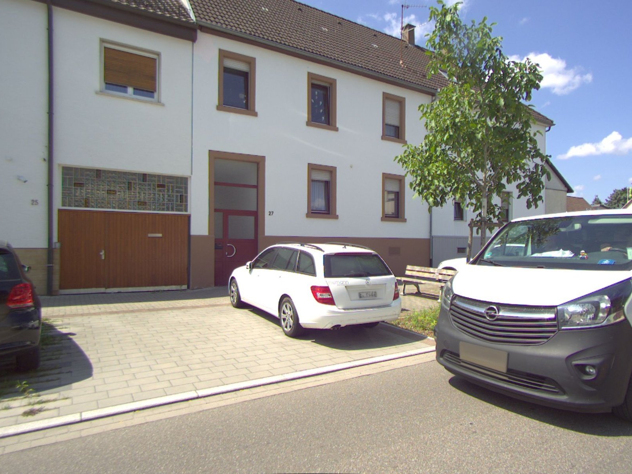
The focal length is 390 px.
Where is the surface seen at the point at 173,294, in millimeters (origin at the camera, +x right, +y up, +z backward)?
(-3633, -1418, -9925)

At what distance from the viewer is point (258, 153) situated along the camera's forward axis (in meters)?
12.5

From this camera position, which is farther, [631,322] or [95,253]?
[95,253]

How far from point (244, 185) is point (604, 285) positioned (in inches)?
442

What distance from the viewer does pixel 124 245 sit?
419 inches

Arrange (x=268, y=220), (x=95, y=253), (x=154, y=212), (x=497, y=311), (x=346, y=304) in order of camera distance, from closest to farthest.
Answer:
(x=497, y=311) < (x=346, y=304) < (x=95, y=253) < (x=154, y=212) < (x=268, y=220)

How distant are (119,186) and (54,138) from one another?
180cm

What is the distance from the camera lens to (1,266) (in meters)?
4.02

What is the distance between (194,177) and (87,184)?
9.02 ft

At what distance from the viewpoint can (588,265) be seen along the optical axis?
3.97m

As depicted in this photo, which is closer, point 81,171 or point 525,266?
point 525,266

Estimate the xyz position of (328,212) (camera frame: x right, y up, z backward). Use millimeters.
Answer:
(423, 840, -13864)

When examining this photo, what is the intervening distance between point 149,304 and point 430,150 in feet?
22.3

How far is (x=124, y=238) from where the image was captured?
10648 millimetres

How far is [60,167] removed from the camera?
9917 millimetres

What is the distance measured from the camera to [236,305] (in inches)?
334

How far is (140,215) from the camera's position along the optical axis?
1085 centimetres

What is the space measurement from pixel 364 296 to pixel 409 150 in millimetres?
3808

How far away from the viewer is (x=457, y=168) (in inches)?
327

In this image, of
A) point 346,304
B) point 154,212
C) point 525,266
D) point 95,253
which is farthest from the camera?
point 154,212

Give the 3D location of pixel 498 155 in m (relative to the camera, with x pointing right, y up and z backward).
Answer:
(3.71, 1.58, -7.91)

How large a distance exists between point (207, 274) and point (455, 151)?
303 inches
